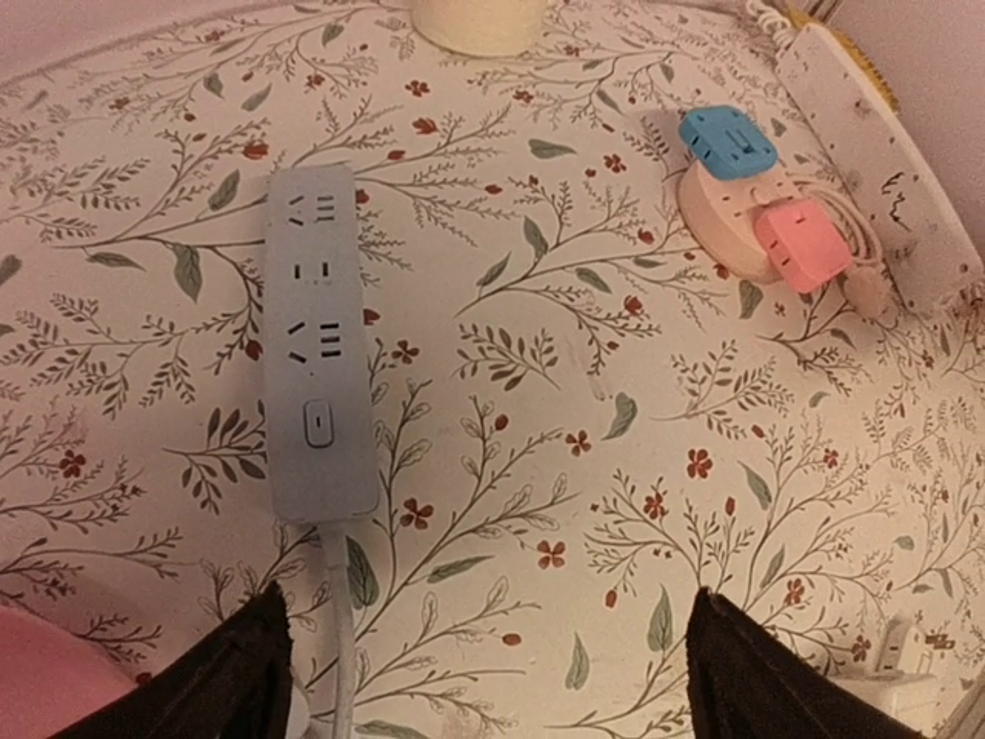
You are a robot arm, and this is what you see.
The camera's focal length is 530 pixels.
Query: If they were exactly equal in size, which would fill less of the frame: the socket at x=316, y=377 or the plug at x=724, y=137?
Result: The plug.
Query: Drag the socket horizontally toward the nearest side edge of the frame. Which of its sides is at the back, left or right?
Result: Right.
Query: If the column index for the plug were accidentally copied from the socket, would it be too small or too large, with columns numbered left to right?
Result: Too small.
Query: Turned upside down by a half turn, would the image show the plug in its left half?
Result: Yes.
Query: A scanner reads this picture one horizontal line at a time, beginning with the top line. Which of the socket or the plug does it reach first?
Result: The plug.
